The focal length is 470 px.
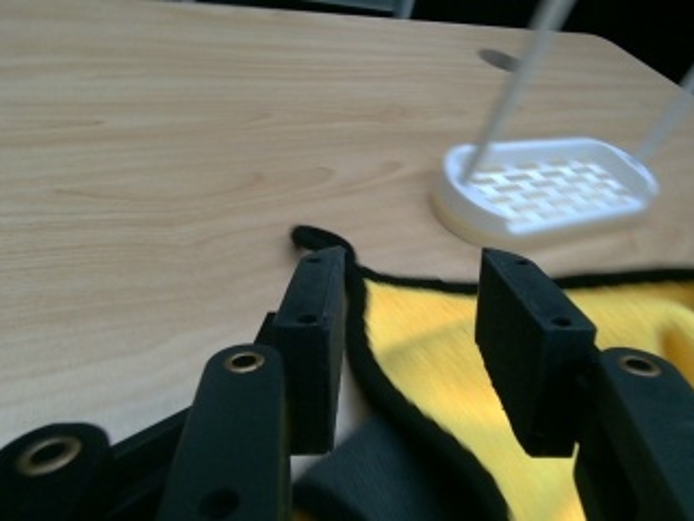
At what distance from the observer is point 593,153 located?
1.103ft

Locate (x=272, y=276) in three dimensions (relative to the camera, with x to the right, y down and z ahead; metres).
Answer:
(-0.034, 0.008, 0.220)

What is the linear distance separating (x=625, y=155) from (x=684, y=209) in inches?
2.81

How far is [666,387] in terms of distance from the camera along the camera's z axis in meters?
0.060

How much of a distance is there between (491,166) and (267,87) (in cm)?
16.5

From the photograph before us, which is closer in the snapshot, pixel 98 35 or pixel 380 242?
pixel 380 242

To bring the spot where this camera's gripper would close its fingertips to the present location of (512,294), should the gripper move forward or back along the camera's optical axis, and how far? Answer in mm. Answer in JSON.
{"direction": "back", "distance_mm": 30}

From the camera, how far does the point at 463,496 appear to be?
0.160 m

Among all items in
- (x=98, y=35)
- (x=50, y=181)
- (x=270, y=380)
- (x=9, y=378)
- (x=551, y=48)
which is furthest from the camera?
(x=551, y=48)

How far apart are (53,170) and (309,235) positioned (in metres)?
0.130

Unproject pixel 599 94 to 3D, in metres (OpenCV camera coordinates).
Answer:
(0.261, -0.171, 0.472)

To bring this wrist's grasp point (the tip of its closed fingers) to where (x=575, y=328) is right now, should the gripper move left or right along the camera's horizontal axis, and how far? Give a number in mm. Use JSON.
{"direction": "right", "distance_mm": 21}

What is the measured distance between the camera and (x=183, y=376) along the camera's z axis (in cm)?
17.9

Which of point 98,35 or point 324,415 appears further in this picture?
point 98,35

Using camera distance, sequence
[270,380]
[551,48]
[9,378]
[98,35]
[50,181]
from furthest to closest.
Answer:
[551,48] > [98,35] > [50,181] > [9,378] > [270,380]

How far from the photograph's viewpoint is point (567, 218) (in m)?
0.278

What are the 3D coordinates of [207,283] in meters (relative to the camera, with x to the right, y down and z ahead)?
(-0.061, 0.010, 0.210)

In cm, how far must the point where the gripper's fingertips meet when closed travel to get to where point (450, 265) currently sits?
14.3

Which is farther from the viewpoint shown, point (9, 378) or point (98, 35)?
point (98, 35)

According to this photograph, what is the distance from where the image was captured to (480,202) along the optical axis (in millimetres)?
250

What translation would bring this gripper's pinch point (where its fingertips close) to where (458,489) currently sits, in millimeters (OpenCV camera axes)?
(24, 72, 49)

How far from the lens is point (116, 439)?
15.9cm

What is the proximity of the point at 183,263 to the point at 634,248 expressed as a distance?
273 mm

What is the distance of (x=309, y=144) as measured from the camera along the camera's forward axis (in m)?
0.299

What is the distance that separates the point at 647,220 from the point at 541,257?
0.115 metres

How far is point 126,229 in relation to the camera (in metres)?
0.222

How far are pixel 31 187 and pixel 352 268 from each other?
0.156 metres
